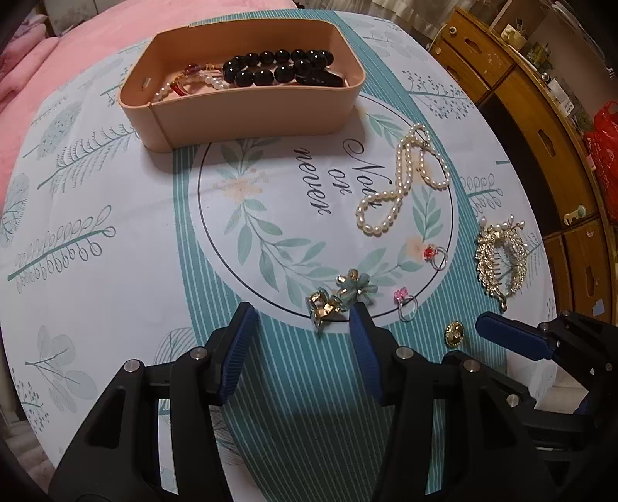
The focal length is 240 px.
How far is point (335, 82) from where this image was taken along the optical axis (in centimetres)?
16.9

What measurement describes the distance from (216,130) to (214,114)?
0.018 m

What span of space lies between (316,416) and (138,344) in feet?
0.415

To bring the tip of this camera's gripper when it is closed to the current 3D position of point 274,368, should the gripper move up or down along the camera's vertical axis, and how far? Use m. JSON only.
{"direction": "down", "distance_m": 0.041}

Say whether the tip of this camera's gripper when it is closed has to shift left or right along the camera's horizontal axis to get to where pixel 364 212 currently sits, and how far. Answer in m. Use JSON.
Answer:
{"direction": "right", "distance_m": 0.044}

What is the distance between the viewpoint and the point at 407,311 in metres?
0.151

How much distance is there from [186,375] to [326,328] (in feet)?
0.311

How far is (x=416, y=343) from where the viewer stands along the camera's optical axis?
0.146 metres

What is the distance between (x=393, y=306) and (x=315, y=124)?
0.143 metres

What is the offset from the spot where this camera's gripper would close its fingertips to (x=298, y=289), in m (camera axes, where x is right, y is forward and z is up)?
(-0.003, 0.015, 0.008)

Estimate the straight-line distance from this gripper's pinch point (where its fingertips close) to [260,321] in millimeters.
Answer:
29

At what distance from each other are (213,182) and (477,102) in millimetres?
1021

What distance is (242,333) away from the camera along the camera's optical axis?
10.0cm

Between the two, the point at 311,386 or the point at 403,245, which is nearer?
the point at 311,386

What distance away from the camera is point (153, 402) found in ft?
0.200

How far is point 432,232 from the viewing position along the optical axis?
0.170 m

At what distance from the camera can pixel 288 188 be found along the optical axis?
0.162 metres

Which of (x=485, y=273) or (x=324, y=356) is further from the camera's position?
(x=485, y=273)

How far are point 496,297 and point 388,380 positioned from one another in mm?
183

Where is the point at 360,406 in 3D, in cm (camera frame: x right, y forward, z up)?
(3.9, 13.0, -10.8)

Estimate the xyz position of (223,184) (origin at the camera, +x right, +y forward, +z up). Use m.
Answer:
(-0.056, 0.156, 0.042)

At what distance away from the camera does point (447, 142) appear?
204 mm

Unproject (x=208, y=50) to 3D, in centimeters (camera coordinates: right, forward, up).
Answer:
(-10.3, 17.7, 20.9)

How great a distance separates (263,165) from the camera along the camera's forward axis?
0.164m
